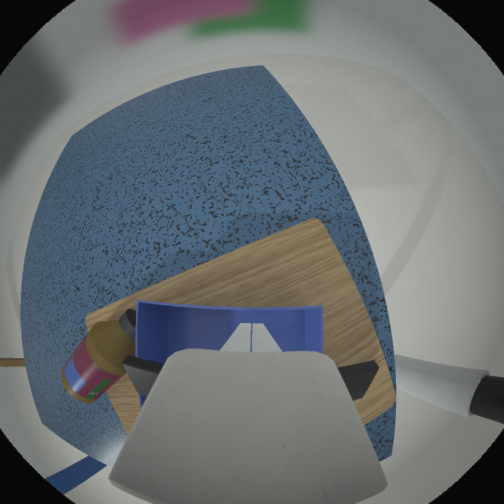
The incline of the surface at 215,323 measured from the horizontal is 0 deg.
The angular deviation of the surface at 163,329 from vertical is 2 deg.
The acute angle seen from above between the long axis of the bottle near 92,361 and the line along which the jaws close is 45 deg.
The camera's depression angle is 72 deg.
